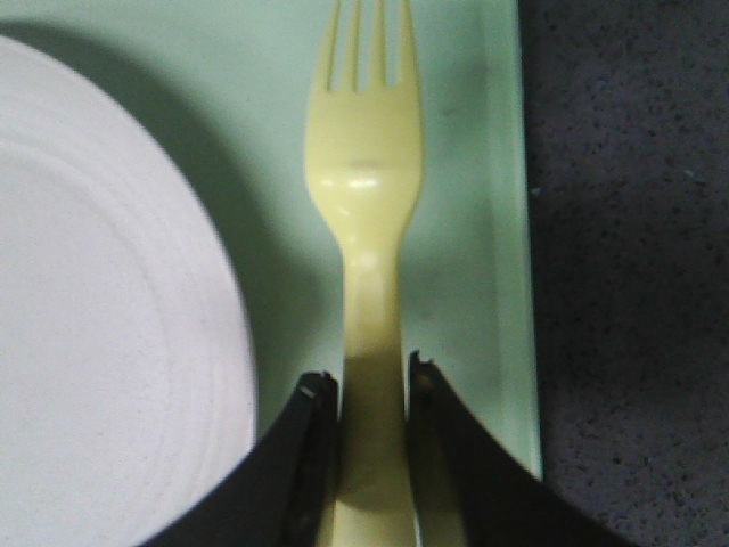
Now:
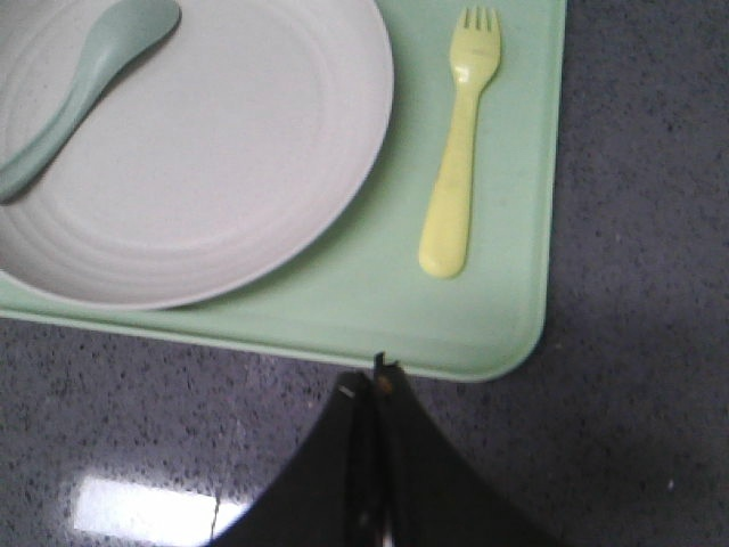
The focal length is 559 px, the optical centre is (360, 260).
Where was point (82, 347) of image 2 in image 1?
out of view
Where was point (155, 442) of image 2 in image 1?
out of view
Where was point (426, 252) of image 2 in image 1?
out of view
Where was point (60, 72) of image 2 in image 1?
out of view
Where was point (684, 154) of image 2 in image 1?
out of view
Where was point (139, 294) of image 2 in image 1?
out of view
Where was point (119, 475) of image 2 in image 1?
out of view
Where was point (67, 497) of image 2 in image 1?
out of view
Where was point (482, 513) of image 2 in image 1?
on the gripper
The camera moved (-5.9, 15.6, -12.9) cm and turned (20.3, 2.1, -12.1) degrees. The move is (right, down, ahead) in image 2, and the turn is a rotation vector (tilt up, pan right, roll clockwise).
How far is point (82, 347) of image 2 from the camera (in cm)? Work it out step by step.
Match in image 1: out of view, so can't triangulate
Estimated depth ≈ 26.4 cm
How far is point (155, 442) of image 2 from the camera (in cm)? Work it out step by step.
Match in image 1: out of view, so can't triangulate
Estimated depth ≈ 24.7 cm
